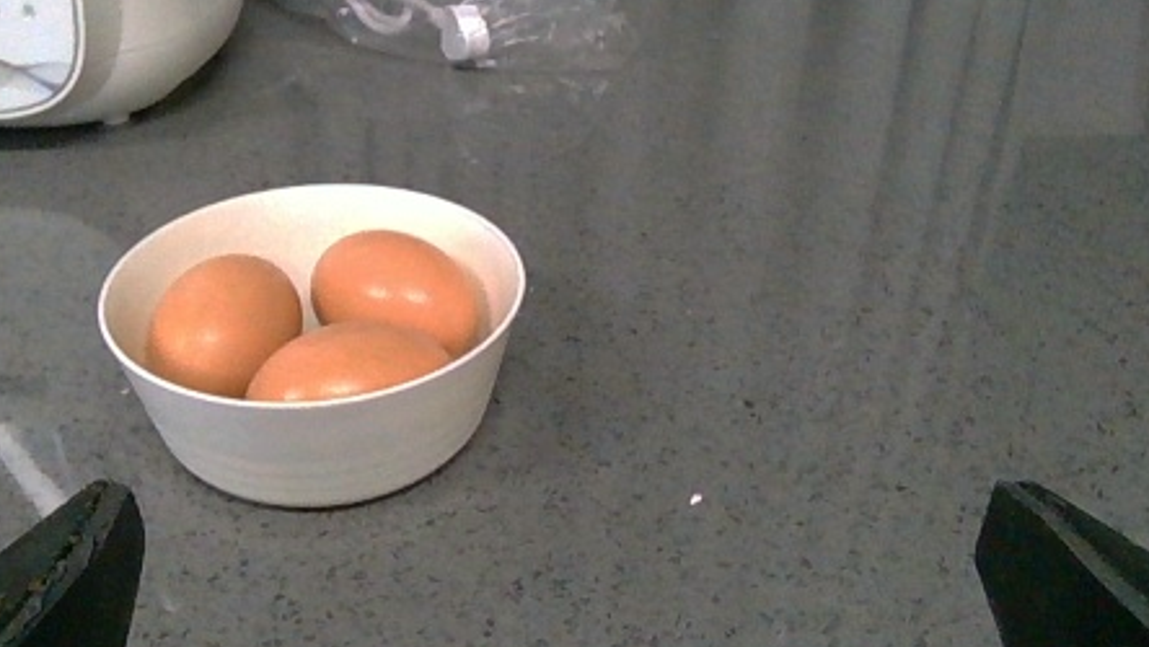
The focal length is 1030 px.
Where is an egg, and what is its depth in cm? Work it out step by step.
Position in the image: (379, 278)
Edge pixels: (317, 265), (482, 308)
Span in pixels = √((482 − 317)² + (308 − 265)²) = 171 px
Physical span ≈ 5.2 cm
Depth = focal length × physical span / span in pixels = 1030 × 5.2 / 171 = 31.3 cm
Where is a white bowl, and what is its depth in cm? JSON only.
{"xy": [319, 454], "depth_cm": 25.3}
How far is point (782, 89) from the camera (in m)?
0.547
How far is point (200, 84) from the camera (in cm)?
56.6
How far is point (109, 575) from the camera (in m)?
0.094
